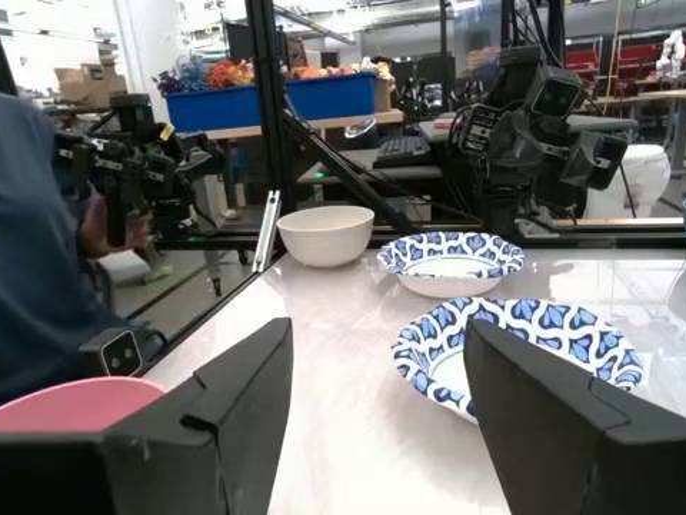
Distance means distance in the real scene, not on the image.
est. distance the spot at pixel (x=365, y=484) to the spot at pixel (x=515, y=461)	10.1 inches.
more distant of the spot at pixel (x=515, y=461) / the spot at pixel (x=599, y=281)	The spot at pixel (x=599, y=281).
the spot at pixel (x=429, y=358)/the spot at pixel (x=365, y=484) closer to camera	The spot at pixel (x=365, y=484).
